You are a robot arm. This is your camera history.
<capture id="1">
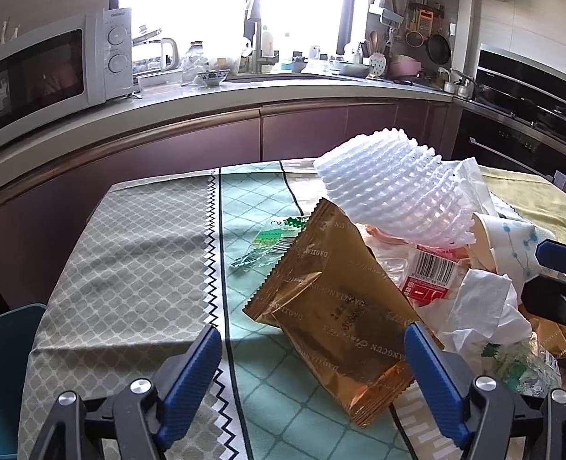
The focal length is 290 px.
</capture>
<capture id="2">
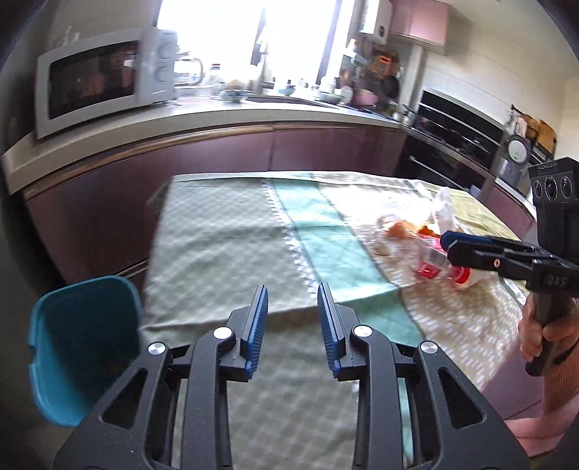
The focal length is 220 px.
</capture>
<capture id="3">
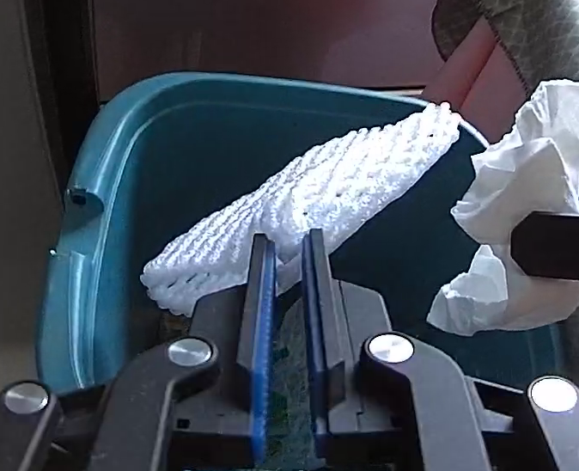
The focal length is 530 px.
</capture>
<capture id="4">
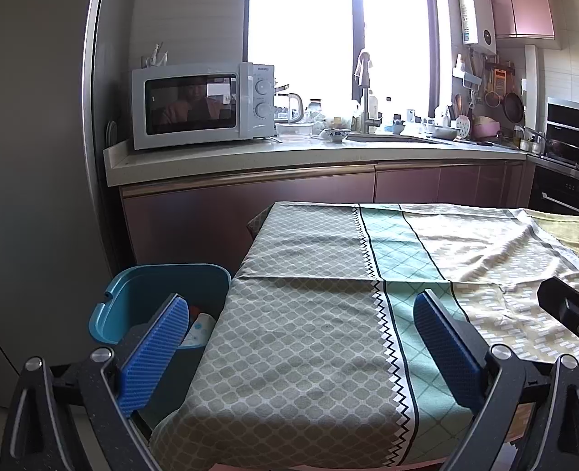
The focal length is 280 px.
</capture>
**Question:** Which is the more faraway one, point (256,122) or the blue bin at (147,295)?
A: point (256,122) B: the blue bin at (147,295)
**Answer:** A: point (256,122)

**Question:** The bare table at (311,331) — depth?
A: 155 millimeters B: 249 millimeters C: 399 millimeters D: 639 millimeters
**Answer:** B: 249 millimeters

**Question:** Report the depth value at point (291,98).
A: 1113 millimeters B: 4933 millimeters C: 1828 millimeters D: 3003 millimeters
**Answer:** A: 1113 millimeters

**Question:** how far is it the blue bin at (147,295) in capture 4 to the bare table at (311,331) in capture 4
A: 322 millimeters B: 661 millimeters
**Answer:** A: 322 millimeters

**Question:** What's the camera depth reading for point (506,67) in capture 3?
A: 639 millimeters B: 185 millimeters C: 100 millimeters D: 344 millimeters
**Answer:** D: 344 millimeters

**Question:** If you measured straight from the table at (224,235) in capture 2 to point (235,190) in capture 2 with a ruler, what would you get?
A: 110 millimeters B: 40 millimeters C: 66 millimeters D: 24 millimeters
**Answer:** A: 110 millimeters

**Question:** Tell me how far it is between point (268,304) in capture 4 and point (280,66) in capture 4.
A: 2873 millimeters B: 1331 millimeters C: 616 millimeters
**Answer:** B: 1331 millimeters

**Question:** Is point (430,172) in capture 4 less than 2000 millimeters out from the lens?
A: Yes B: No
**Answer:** A: Yes

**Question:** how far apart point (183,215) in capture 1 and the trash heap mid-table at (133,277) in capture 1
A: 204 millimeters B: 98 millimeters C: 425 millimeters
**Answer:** B: 98 millimeters

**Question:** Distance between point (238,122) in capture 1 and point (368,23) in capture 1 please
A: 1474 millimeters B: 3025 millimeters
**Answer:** A: 1474 millimeters

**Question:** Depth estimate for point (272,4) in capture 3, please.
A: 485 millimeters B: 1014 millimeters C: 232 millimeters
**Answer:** A: 485 millimeters

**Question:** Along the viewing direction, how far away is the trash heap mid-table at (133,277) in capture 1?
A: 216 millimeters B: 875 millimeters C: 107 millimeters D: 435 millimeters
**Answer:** A: 216 millimeters

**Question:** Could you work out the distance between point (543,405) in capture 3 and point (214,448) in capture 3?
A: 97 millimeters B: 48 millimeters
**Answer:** B: 48 millimeters

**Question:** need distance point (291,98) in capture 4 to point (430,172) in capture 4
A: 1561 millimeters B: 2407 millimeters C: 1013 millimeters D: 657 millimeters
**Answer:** D: 657 millimeters

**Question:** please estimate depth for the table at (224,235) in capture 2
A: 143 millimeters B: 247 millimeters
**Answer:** B: 247 millimeters

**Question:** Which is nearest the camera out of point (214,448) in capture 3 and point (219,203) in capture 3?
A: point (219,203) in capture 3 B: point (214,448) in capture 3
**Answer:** B: point (214,448) in capture 3

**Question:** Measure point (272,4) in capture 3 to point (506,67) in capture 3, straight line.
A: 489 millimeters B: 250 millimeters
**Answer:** B: 250 millimeters

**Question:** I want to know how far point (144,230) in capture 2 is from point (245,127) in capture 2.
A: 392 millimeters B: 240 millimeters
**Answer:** A: 392 millimeters

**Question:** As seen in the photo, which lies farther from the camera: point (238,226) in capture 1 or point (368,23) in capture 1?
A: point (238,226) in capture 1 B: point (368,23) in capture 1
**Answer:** B: point (368,23) in capture 1

